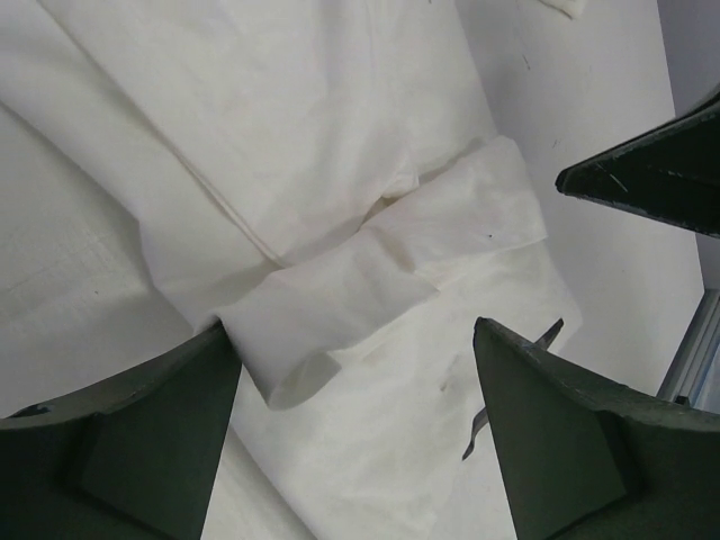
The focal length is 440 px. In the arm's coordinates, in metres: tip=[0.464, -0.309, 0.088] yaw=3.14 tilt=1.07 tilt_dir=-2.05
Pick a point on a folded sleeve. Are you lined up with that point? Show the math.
Folded sleeve: at (383, 270)
Going straight down, the gripper lands at: (322, 323)
Offset right in the picture: about 0.041 m
Offset up in the picture: about 0.020 m
Picture right, in the arm's axes = (cos(yaw), sin(yaw)) = (cos(3.14), sin(3.14)) = (-1.000, 0.002)
Picture up, in the arm's axes = (-sin(yaw), cos(yaw)) = (-0.002, -1.000)
Move = offset right * picture right + offset up * picture up = 0.041 * (-1.000, 0.002) + 0.020 * (-0.002, -1.000) = (-0.041, -0.020) m
Goal = tip + move = (0.464, -0.309) + (-0.041, -0.020) = (0.423, -0.329) m
Length of the move = sqrt((-0.041)^2 + (-0.020)^2) = 0.046 m
Lined up (within 0.02 m)? 0.046 >= 0.02, so no
